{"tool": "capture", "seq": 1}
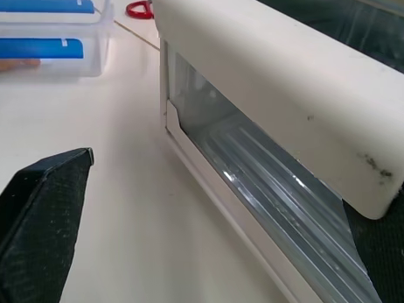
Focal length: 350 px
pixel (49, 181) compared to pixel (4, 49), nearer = pixel (49, 181)
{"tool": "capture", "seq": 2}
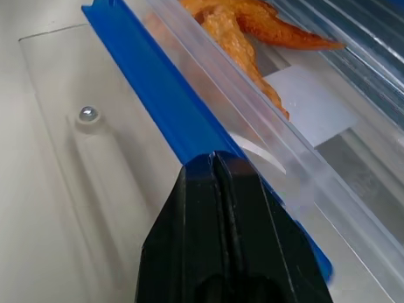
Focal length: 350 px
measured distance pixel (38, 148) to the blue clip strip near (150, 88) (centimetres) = 9.2
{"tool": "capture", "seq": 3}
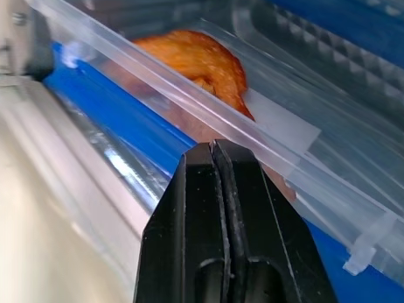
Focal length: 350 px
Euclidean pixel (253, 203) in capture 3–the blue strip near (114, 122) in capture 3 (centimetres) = 9.7
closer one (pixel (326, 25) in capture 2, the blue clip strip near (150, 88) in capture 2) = blue clip strip near (150, 88) in capture 2
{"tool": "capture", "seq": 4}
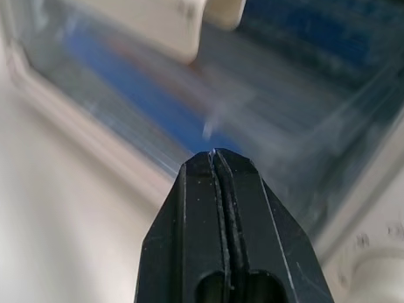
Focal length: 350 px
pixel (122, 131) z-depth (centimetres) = 21.5
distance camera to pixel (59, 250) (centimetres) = 19.8
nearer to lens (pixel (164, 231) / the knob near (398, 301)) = pixel (164, 231)
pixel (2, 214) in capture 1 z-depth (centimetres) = 6.2
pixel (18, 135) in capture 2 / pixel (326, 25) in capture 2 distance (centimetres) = 20.1
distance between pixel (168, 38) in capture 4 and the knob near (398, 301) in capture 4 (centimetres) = 12.0
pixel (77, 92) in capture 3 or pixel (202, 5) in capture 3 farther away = pixel (202, 5) in capture 3
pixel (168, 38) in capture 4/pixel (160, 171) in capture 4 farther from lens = pixel (160, 171) in capture 4
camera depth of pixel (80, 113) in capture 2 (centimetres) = 19.9
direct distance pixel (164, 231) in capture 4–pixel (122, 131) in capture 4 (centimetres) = 15.5
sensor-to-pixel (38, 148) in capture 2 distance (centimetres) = 18.6
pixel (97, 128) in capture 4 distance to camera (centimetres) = 21.3
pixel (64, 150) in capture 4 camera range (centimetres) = 24.9
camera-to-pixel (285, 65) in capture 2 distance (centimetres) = 20.9
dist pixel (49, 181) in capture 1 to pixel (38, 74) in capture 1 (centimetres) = 36.9
